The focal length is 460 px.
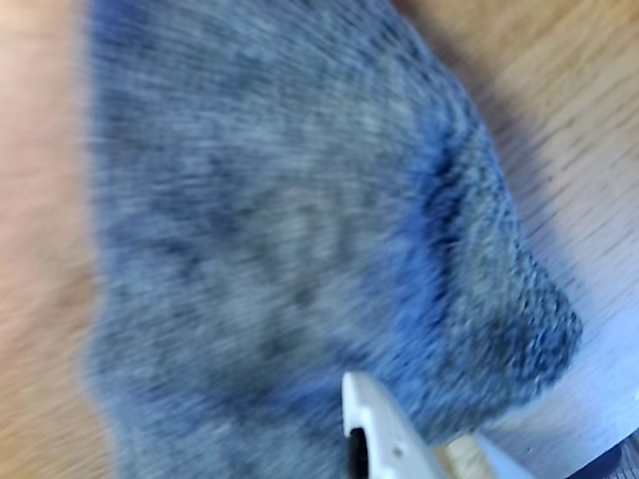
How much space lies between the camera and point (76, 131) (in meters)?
0.100

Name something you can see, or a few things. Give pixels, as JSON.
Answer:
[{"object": "grey cloth", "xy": [301, 250]}]
